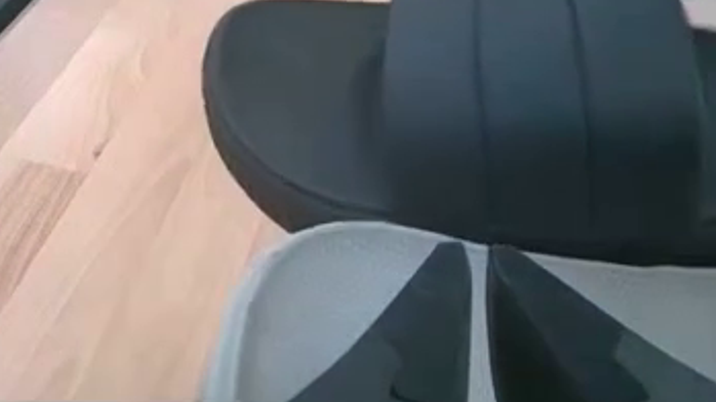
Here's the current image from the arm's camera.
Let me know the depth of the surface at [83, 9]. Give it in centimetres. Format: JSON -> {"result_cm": 44.4}
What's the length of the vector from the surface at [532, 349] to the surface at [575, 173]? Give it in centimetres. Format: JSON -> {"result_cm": 7.7}
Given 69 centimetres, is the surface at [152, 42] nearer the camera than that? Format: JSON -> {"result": true}
